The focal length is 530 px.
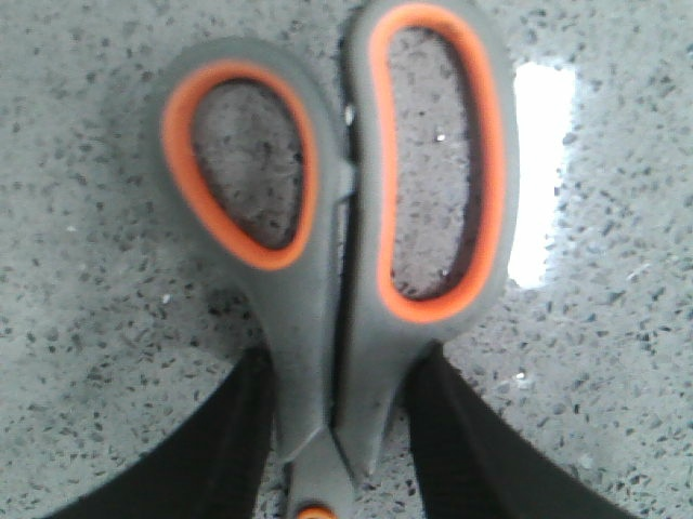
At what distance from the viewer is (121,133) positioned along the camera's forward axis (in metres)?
0.123

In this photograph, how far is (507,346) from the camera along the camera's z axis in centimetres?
12.7

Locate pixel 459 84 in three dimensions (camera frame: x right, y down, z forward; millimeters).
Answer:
(25, -34, 118)

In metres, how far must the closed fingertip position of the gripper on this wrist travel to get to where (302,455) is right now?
0.021

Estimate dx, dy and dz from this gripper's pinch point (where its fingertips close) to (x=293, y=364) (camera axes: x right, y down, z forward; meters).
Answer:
(-0.012, -0.005, 0.003)

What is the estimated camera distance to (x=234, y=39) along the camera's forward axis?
0.365 ft

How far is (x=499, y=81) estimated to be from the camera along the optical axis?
0.114 m

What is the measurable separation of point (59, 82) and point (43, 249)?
3.9 cm

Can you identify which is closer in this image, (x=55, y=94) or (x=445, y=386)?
(x=445, y=386)

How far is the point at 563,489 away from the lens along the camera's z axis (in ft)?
0.225

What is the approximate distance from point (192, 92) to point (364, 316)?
0.059 metres

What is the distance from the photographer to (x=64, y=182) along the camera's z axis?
0.125 m

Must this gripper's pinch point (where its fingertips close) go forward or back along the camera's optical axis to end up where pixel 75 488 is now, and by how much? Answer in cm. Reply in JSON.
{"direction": "forward", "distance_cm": 2.0}

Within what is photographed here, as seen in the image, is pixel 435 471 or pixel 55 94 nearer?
pixel 435 471

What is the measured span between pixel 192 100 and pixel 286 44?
0.080ft

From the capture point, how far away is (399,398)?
0.123 m

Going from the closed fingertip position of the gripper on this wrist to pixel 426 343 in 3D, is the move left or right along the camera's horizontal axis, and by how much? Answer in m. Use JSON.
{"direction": "right", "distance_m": 0.018}

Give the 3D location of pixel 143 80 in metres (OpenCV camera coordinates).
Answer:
(-0.046, -0.035, 0.121)

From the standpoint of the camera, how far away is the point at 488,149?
11.6 cm

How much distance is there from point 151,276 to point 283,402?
0.043 meters

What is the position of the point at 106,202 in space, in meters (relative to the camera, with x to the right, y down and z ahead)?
(-0.056, -0.008, 0.125)

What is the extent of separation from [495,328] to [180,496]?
8.3 centimetres

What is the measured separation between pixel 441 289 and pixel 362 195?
3.1 cm

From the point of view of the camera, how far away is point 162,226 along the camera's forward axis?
4.95 inches
